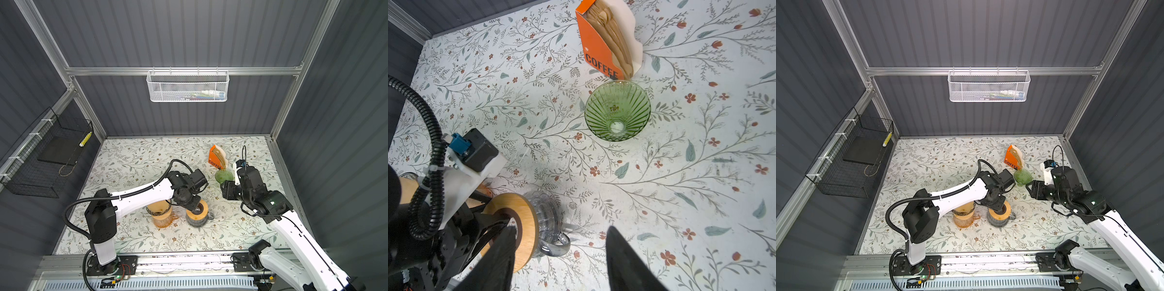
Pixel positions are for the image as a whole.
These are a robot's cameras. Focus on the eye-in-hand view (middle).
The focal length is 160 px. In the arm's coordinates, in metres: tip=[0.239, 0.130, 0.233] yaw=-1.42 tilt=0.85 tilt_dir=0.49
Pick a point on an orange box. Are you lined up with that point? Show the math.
Orange box: at (596, 53)
Where the gripper would land if lowered vertically: (603, 210)
Gap right in the picture ≈ 0.016 m, after correcting for the viewing angle (in raw pixels, the point is left of the landing spot)
Gap up in the picture ≈ 0.273 m
Picture right, in the arm's axes = (cos(yaw), sin(yaw)) = (cos(-1.42), sin(-1.42)) = (0.150, -0.989)
Picture up, in the arm's axes = (-sin(yaw), cos(yaw)) = (0.989, 0.150)
Move = gap right · picture right + gap up · picture up = 0.016 · (0.150, -0.989) + 0.273 · (0.989, 0.150) = (0.272, 0.025) m
Goal = tip + move = (0.239, 0.130) + (0.272, 0.025) = (0.511, 0.155) m
Length of the move = √(0.272² + 0.025²) = 0.273 m
Lined up (within 0.02 m)? 0.273 ≥ 0.02, so no
